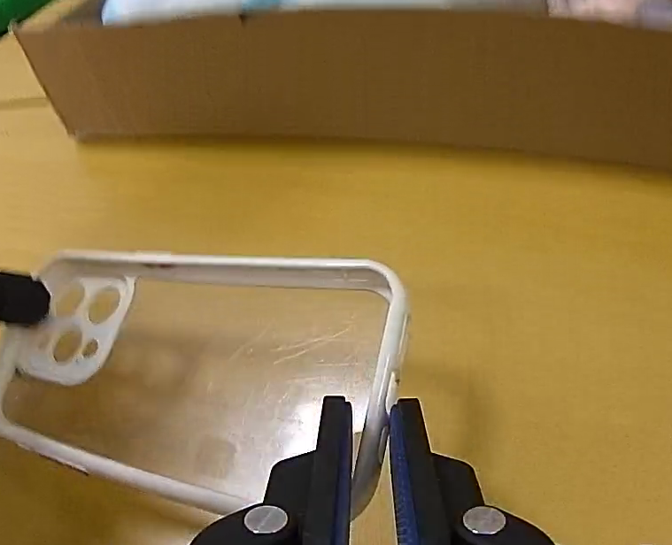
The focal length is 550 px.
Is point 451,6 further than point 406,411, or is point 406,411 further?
point 451,6

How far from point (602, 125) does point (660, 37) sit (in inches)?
2.00

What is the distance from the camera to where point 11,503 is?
0.548 feet

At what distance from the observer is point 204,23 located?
0.24 meters

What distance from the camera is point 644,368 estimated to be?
16.3cm

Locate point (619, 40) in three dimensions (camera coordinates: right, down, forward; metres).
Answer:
(0.111, -0.092, 0.181)

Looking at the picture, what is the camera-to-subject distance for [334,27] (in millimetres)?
223

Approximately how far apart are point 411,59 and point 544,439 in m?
0.16

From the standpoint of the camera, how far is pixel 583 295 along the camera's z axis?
18.7 cm

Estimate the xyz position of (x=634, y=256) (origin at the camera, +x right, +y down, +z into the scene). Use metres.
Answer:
(0.118, -0.006, 0.195)

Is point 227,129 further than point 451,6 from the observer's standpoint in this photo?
Yes

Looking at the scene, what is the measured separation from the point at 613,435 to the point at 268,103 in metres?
0.22

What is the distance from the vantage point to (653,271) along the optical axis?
18.8cm

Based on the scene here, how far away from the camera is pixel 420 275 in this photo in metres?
0.21

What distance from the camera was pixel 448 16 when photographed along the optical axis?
202 millimetres

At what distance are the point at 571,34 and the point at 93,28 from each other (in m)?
0.24

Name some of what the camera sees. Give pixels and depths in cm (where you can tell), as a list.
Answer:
- phone case (237, 361)
- long cardboard box (438, 87): 23.0 cm

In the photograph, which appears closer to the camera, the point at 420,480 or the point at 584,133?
the point at 420,480
